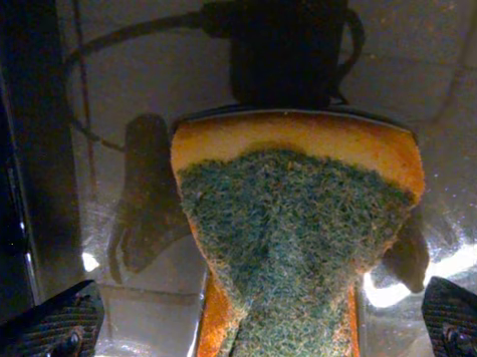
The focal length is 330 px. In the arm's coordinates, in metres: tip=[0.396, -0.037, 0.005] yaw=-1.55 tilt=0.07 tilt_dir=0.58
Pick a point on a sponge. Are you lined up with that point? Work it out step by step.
Sponge: pixel (295, 231)
Where the gripper would land: (260, 295)
Gap right in the image ~ 0.009 m
Gap up in the image ~ 0.027 m
Image right, in the arm's axes = (cos(yaw), sin(yaw)) = (cos(-1.55), sin(-1.55)) = (0.021, -1.000)
Image up, in the arm's axes = (-sin(yaw), cos(yaw)) = (1.000, 0.021)
Move = gap right * image right + gap up * image up = 0.009 * (0.021, -1.000) + 0.027 * (1.000, 0.021) = (0.027, -0.008) m
Goal = tip + move = (0.396, -0.037) + (0.027, -0.008) = (0.423, -0.045) m
Length of the move = sqrt(0.027**2 + (-0.008)**2) = 0.028 m
Lined up (within 0.02 m)? 0.028 >= 0.02, so no
